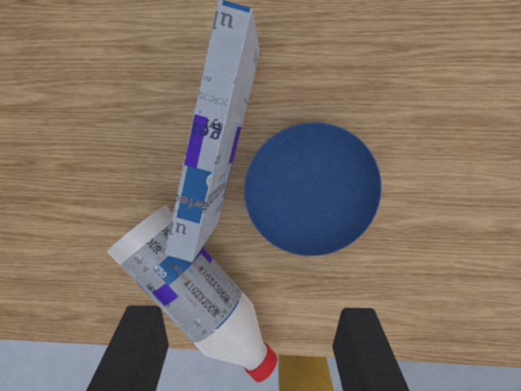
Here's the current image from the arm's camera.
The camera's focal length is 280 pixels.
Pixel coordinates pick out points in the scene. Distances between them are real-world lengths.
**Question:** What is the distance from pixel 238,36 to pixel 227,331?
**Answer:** Around 21.3 centimetres

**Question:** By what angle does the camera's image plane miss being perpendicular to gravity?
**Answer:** Around 12°

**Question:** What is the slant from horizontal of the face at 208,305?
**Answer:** Around 32°

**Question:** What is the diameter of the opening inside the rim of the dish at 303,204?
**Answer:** Around 11.2 centimetres

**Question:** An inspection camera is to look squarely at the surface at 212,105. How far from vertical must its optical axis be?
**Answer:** Around 0°

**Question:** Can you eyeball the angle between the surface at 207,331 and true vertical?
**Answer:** Around 86°

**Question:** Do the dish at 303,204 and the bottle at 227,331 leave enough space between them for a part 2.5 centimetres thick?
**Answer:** Yes

